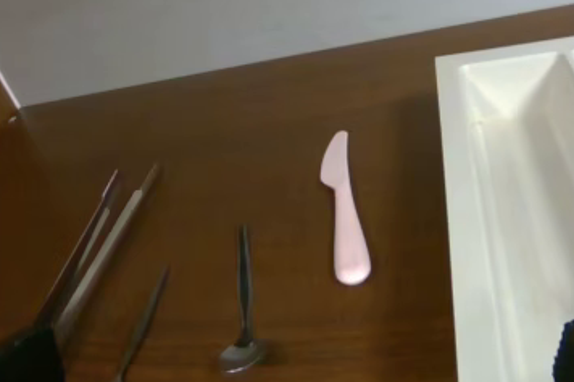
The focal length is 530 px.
gripper lateral delta to the pale plastic knife - Right 0.024 m.
forward reach from the gripper tips to the pale plastic knife - 0.186 m.
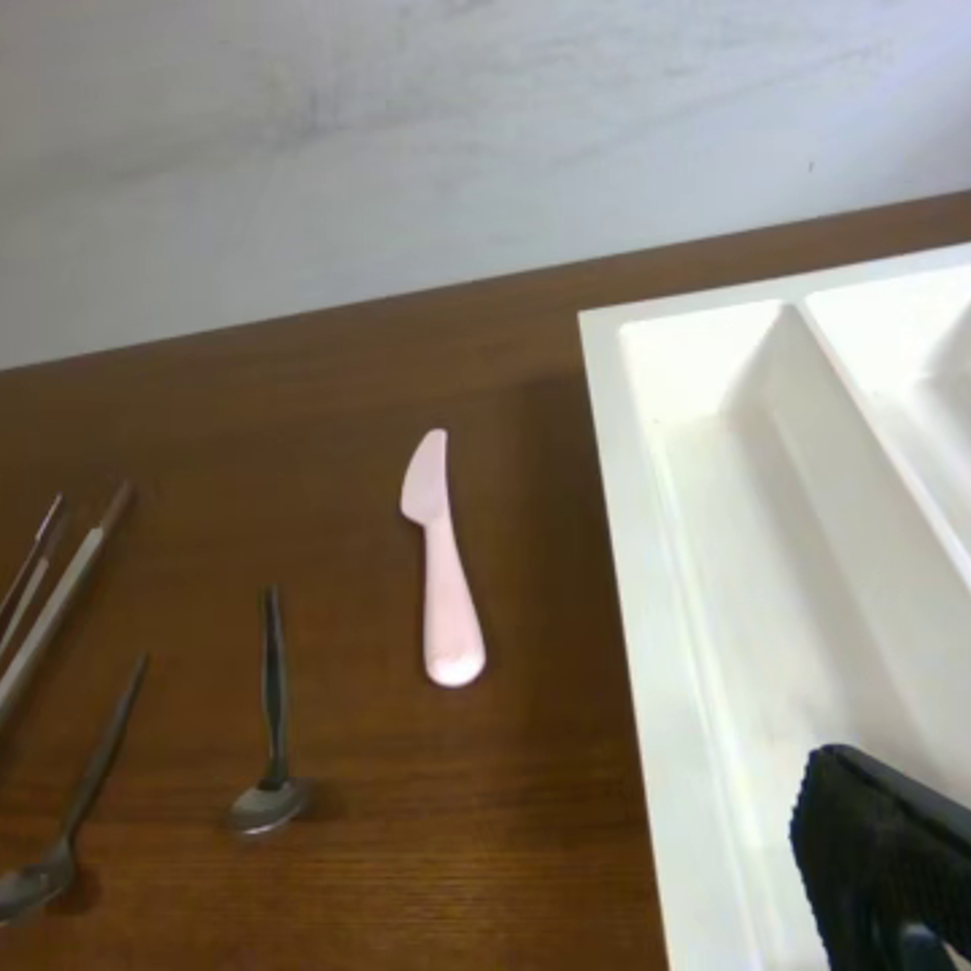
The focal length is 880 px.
gripper lateral delta to the pale plastic knife - Right 0.024 m.
forward reach from the gripper tips to the pale plastic knife - 0.189 m.
